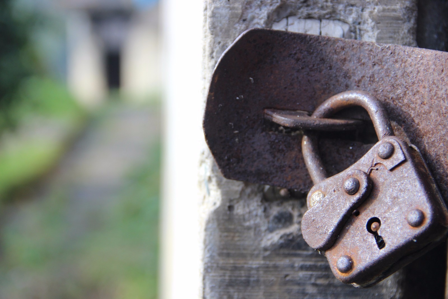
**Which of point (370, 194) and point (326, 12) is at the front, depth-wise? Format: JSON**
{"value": "point (370, 194)"}

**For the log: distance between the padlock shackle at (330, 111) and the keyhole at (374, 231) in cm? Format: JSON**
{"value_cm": 6.3}

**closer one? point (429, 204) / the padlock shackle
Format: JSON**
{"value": "point (429, 204)"}

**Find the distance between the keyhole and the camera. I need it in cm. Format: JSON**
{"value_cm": 21.5}

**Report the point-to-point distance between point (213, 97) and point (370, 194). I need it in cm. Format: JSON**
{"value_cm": 8.8}

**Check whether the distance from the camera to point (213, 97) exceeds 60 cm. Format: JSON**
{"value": false}

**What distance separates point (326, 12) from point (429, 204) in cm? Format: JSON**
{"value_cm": 11.5}

